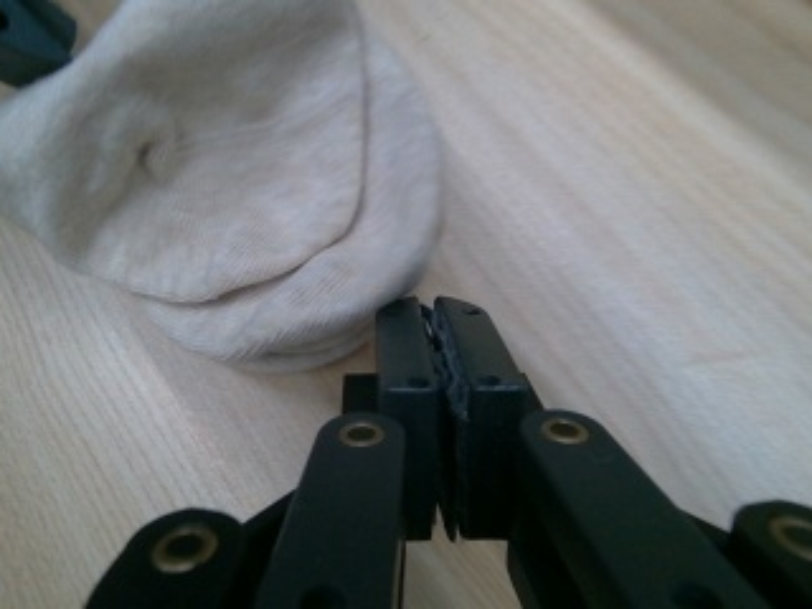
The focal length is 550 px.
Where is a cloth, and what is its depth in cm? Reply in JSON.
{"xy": [211, 163], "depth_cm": 9.6}
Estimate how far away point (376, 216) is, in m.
0.092
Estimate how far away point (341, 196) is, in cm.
9.3
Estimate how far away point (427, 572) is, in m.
0.108
